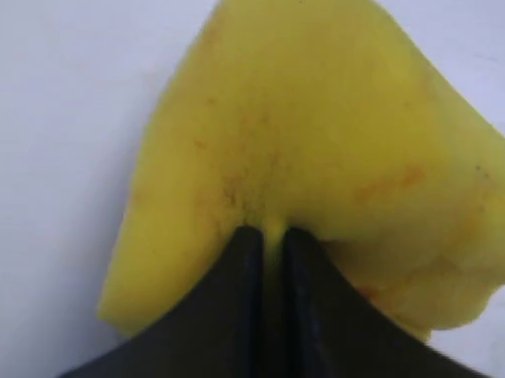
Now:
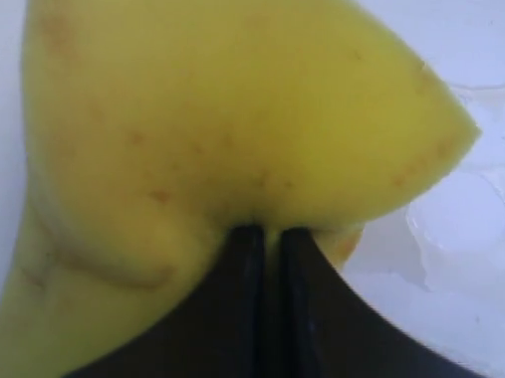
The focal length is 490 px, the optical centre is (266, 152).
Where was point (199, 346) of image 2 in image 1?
on the gripper
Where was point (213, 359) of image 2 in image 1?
on the gripper
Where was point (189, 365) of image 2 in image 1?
on the gripper
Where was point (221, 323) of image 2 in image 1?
on the gripper
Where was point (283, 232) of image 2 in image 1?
on the gripper
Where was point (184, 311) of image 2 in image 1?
on the gripper
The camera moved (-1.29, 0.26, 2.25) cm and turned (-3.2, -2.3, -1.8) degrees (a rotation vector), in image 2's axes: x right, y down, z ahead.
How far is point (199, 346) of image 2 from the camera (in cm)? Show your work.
In image 1: it moves with the camera, so can't triangulate
Estimated depth ~ 6.6 cm
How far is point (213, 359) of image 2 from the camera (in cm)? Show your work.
In image 1: it moves with the camera, so can't triangulate
Estimated depth ~ 6.2 cm
